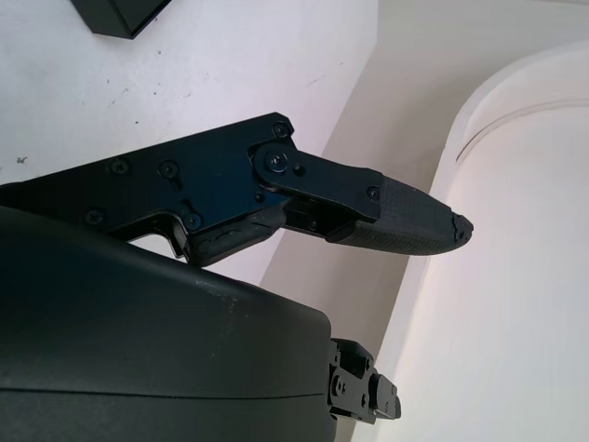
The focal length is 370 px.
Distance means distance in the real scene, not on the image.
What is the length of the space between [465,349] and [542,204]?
364 mm

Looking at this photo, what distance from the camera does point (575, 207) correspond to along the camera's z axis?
748mm

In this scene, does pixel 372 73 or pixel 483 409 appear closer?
pixel 483 409

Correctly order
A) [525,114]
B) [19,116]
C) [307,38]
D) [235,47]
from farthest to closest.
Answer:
[525,114] → [307,38] → [235,47] → [19,116]

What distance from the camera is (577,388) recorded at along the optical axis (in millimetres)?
606

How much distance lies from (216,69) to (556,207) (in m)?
0.757

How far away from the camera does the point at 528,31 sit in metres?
0.942

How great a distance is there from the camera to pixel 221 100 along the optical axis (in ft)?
1.383

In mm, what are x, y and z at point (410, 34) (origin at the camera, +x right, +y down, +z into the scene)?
(336, -538, 1044)

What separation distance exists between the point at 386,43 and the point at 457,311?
0.772 meters

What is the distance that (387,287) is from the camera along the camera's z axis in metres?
0.771

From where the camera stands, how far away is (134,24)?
0.812 ft

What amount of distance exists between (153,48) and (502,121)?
0.897 meters

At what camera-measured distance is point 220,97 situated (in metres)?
0.418

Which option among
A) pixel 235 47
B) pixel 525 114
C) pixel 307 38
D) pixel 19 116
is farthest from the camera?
pixel 525 114

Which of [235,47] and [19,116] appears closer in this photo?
[19,116]

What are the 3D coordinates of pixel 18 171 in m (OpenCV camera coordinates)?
(-0.184, -0.033, 0.245)

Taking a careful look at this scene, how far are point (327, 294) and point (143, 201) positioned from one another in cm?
75.3

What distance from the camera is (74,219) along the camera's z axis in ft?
0.226

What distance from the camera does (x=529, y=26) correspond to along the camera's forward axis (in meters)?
0.946

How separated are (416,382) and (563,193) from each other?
0.517 meters

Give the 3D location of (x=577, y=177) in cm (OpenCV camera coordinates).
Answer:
(62.0, -9.6, 78.0)

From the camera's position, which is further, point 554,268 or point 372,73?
point 372,73
